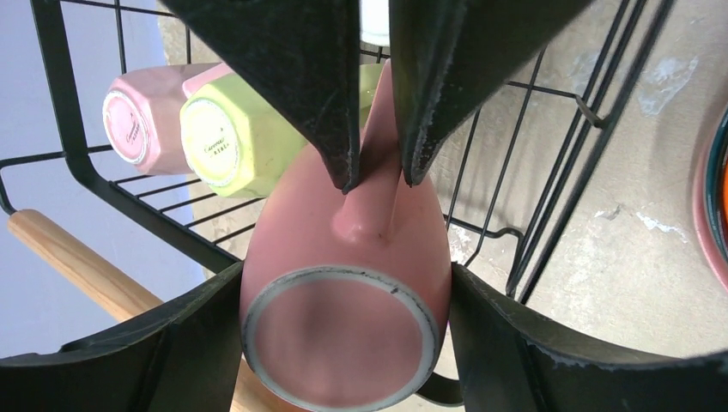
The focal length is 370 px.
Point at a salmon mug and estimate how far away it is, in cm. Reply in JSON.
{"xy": [344, 291], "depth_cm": 9.0}
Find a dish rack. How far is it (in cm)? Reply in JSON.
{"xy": [595, 119], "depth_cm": 22.1}
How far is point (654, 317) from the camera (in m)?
0.237
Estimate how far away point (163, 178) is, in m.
0.445
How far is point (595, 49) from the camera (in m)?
0.211
